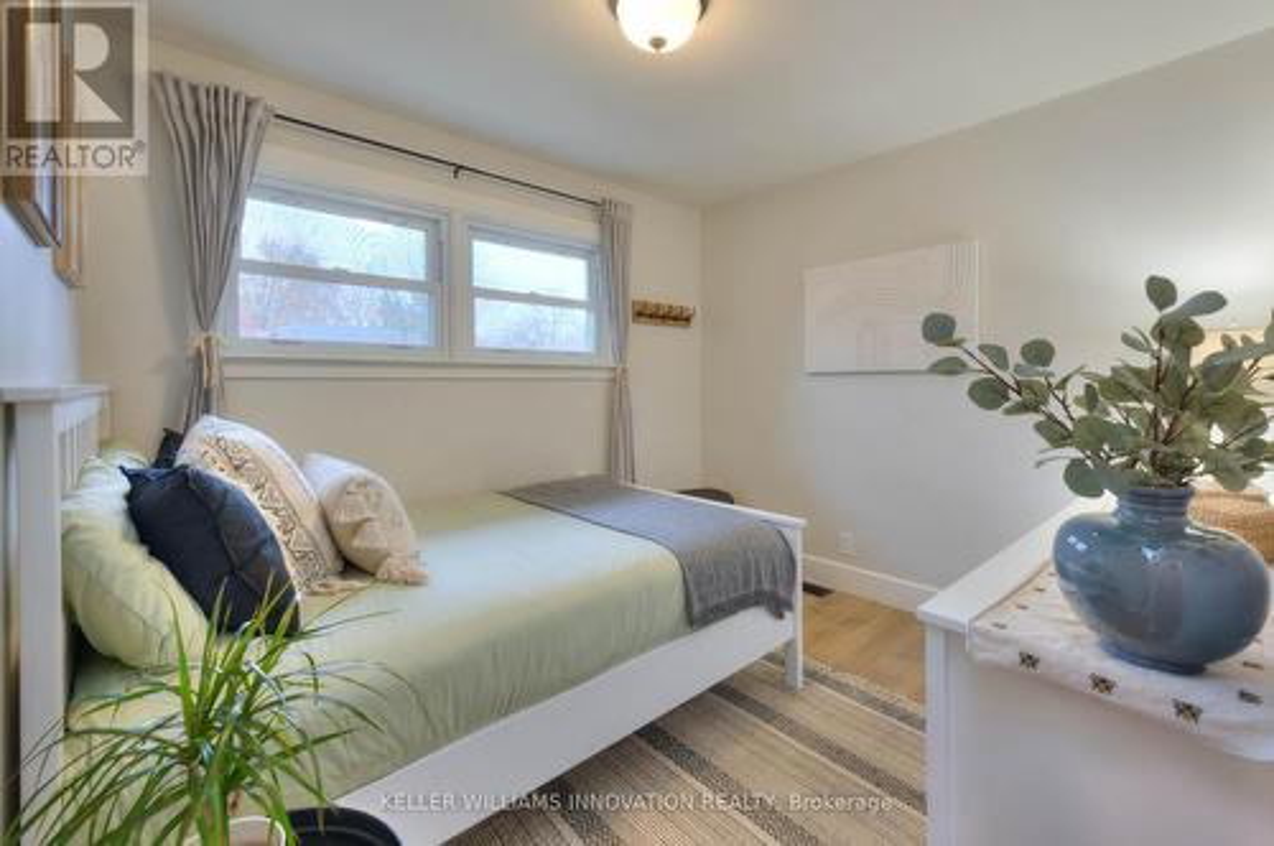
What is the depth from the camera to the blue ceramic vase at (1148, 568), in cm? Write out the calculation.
Opposite edges: (1057, 579), (1269, 579)
True size across the line of sight ≈ 27.4 cm
Size in the image = 1269 - 1057 = 212 px
Focal length ≈ 540 px
Distance from the camera = focal length * true size / size in the image = 540 * 27.4 / 212 = 69.8 cm
